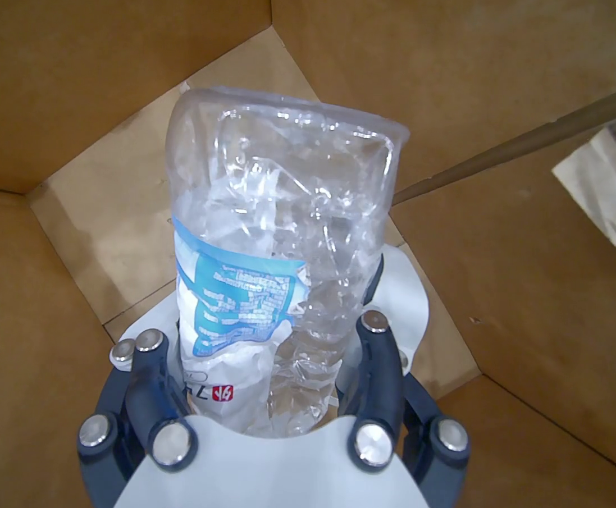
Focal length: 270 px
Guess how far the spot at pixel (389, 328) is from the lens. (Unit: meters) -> 0.086 m
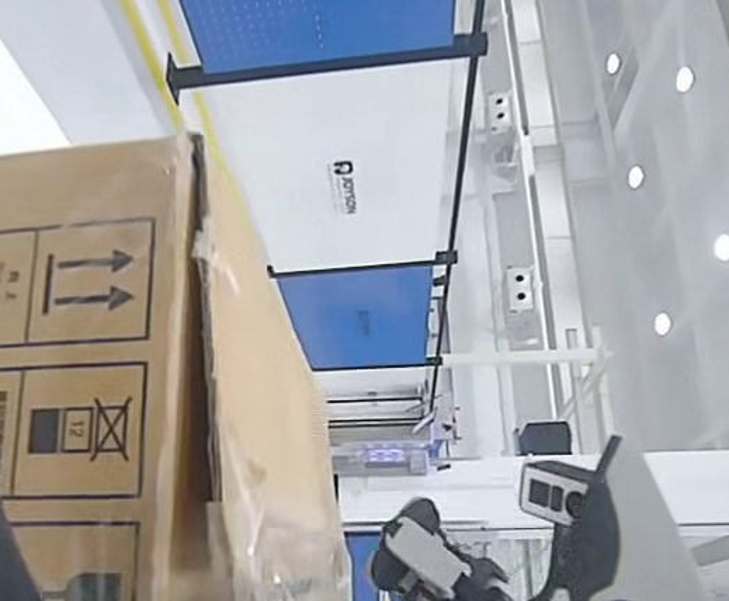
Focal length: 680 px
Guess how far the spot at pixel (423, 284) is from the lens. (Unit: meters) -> 3.935 m
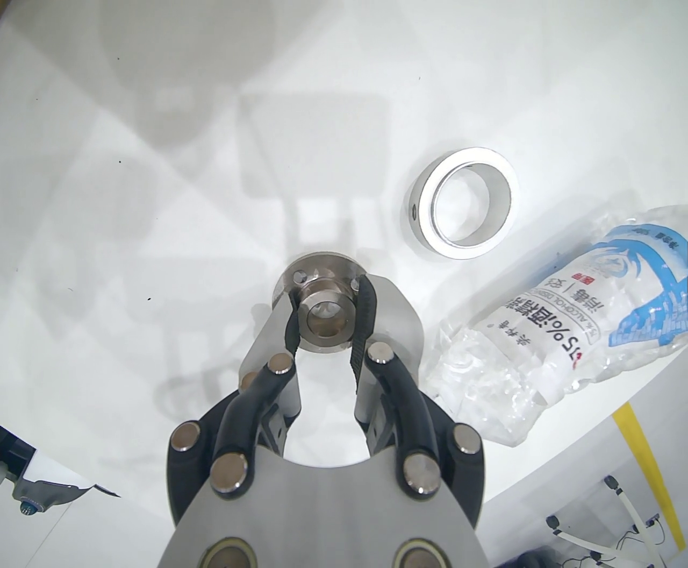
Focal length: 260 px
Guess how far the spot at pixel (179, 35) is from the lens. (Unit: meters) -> 0.110 m
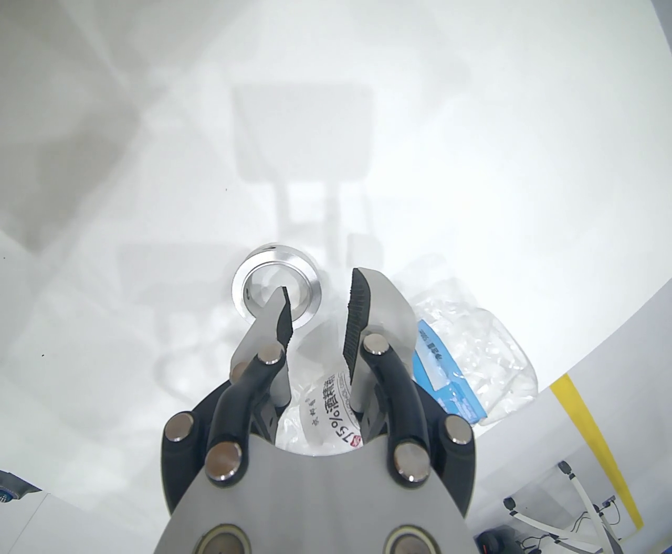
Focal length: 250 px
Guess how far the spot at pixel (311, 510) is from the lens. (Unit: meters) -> 0.053 m
